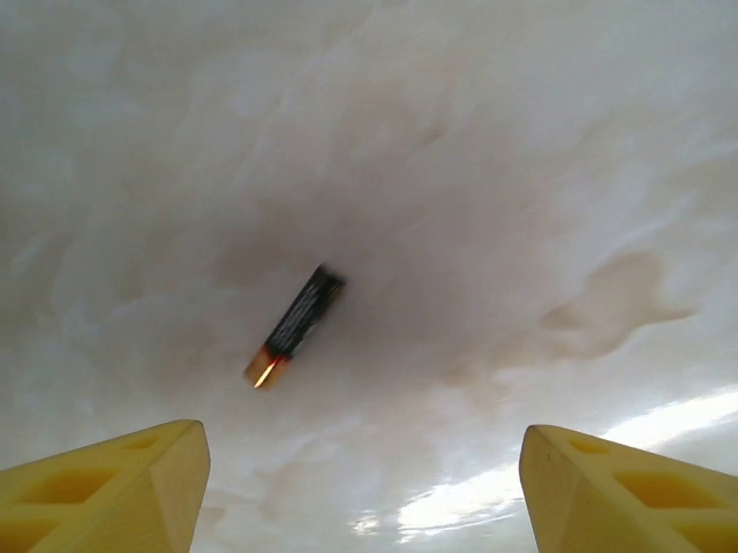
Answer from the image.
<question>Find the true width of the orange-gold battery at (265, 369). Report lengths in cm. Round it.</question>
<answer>Approximately 1 centimeter.</answer>
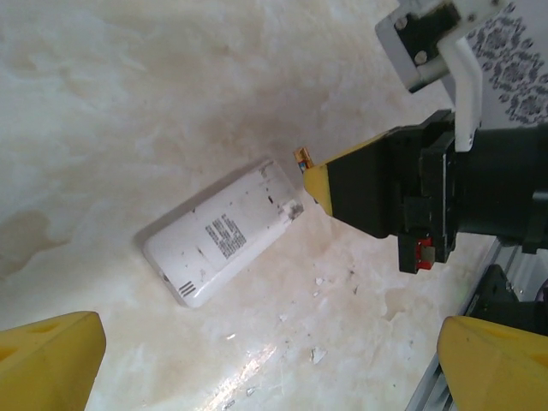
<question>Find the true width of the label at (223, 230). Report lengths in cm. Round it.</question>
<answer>Approximately 2 centimeters.</answer>
